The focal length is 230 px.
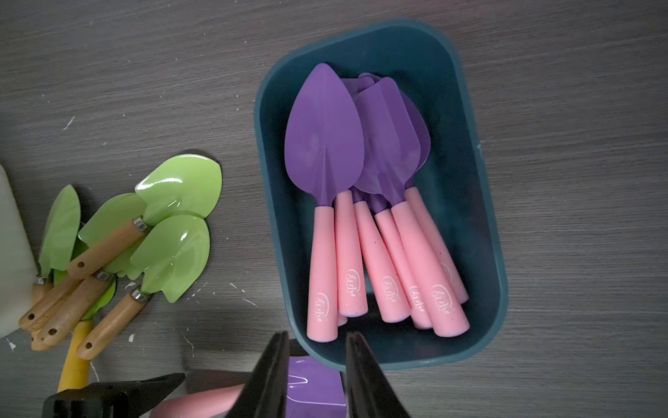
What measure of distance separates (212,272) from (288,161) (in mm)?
156

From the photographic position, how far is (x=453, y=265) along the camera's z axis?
203mm

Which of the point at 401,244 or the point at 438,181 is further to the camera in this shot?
the point at 438,181

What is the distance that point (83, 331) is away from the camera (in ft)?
0.830

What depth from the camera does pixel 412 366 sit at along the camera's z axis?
0.179 m

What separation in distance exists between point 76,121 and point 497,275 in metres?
0.485

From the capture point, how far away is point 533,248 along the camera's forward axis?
22.8 centimetres

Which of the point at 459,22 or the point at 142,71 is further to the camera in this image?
the point at 142,71

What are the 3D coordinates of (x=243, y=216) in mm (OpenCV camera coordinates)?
(-103, 8, 260)

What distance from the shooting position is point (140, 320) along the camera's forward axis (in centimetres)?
27.2

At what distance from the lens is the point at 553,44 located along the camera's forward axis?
230 millimetres

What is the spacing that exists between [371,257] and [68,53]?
0.451m

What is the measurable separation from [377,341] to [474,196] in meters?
0.137

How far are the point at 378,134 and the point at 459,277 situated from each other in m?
0.134

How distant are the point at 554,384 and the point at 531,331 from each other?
0.047 m

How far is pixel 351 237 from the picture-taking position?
20.6cm

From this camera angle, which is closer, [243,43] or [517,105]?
[517,105]

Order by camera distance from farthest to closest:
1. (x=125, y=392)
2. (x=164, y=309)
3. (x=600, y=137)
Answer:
1. (x=164, y=309)
2. (x=600, y=137)
3. (x=125, y=392)

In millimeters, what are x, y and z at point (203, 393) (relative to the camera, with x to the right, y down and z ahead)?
(-144, 189, 250)

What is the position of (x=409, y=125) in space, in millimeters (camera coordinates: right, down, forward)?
(65, -68, 210)

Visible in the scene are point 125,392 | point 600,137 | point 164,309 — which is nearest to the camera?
point 125,392

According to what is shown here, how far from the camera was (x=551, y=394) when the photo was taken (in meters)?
0.226

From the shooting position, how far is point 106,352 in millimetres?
276
